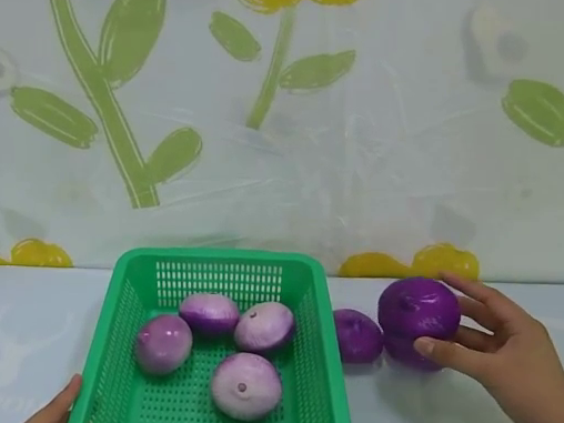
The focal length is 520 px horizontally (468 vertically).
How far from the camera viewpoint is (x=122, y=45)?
592 mm

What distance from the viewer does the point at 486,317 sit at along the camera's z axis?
590 millimetres

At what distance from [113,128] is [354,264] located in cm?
41.2

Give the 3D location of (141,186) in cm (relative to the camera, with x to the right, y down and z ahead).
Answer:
(-19.6, -3.9, 70.7)

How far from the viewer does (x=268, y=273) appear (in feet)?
2.27

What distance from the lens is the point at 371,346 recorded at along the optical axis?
26.27 inches

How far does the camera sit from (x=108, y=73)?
1.992 ft

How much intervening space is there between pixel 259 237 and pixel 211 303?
15.6 centimetres

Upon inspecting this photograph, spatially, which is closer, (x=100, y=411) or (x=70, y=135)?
(x=100, y=411)

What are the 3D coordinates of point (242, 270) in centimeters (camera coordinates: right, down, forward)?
(-5.2, 8.6, 68.4)

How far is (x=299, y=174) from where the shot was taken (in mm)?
715

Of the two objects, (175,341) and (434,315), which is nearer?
(434,315)

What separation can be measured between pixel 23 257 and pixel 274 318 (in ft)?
1.35

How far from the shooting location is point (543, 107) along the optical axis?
2.274 feet

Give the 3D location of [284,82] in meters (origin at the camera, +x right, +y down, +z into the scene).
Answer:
(0.002, -0.172, 0.637)

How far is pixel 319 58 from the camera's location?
24.42 inches

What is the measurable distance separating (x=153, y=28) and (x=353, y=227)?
403 mm

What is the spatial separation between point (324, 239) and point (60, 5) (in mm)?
494

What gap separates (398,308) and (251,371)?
6.81 inches

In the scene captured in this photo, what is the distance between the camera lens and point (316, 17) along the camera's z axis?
1.950 ft
